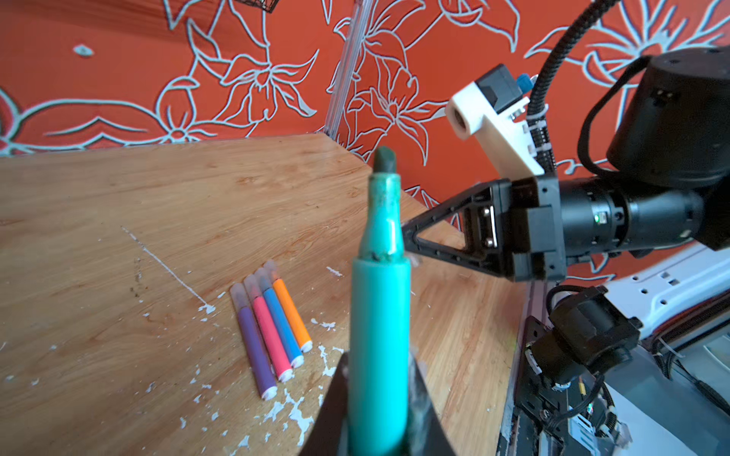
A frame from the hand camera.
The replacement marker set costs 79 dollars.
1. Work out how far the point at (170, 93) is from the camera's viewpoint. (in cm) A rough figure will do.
50
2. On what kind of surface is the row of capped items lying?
They are lying on a wooden tabletop.
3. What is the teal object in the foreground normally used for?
Drawing or colouring
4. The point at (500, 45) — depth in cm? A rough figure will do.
58
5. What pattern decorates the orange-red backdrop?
The backdrop is decorated with pale outlines of flowers and leaves.
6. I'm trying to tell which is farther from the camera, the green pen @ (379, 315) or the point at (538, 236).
point at (538, 236)
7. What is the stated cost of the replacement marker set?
79 dollars
